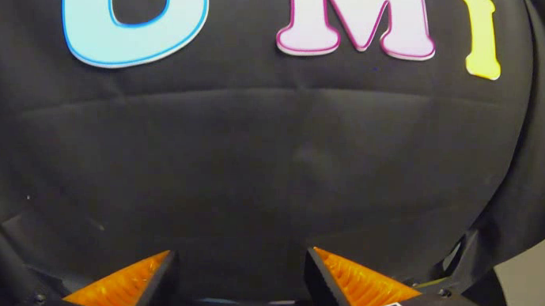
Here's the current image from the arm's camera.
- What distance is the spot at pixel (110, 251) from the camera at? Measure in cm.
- 55.3 centimeters.
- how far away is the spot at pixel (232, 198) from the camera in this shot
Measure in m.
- 0.527 meters.
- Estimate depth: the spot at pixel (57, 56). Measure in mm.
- 324 millimeters.
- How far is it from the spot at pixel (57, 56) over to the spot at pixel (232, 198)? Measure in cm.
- 49.0 centimeters.
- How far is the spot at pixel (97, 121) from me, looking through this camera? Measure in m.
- 0.402 meters.
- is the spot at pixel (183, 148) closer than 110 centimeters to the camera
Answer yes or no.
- Yes.
